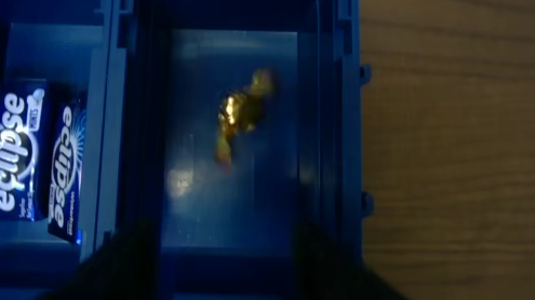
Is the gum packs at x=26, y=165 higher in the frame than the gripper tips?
yes
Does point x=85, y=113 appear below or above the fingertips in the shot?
above
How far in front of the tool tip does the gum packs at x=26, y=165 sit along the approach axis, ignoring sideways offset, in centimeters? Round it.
about 8 centimeters
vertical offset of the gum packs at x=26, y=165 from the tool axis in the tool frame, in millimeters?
41 millimeters down
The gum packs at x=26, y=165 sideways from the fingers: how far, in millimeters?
110 millimeters to the left
